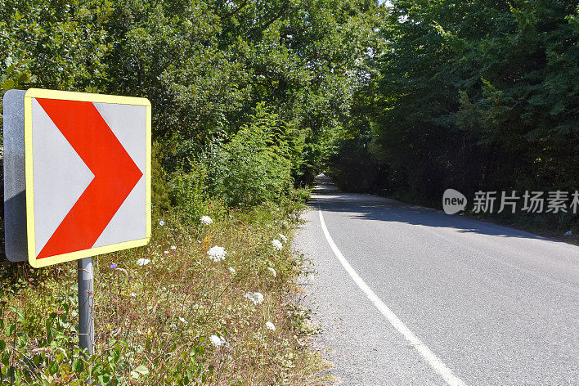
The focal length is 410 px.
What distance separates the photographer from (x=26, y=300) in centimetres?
387

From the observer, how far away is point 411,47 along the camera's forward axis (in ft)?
72.9

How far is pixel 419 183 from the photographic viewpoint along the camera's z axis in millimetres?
28174

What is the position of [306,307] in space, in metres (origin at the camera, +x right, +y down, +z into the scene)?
(0.21, 1.43, 5.13)

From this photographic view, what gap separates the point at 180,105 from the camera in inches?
378

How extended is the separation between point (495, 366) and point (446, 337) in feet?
2.19

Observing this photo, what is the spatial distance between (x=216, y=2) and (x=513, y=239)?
43.8ft

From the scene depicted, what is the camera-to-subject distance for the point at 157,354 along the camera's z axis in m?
2.53

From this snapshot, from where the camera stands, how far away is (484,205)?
61.9 ft

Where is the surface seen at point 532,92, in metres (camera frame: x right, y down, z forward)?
(8.60, -3.53, 14.47)

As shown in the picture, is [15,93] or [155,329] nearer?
[15,93]

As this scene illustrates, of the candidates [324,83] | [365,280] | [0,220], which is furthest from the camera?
[324,83]

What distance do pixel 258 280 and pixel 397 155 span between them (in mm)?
25930

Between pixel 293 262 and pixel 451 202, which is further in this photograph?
pixel 451 202

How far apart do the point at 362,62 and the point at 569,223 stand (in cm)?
1330

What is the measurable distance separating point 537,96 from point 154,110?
40.0 feet

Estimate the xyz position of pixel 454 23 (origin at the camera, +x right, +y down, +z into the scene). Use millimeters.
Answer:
(7709, -7925, 19285)

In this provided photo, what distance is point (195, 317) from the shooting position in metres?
3.36

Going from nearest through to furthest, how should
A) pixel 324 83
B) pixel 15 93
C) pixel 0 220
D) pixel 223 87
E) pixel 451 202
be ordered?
pixel 15 93
pixel 0 220
pixel 223 87
pixel 324 83
pixel 451 202

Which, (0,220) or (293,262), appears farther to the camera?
(293,262)

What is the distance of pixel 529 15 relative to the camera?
13821mm

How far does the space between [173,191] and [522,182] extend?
571 inches

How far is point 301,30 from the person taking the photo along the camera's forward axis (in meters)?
18.7
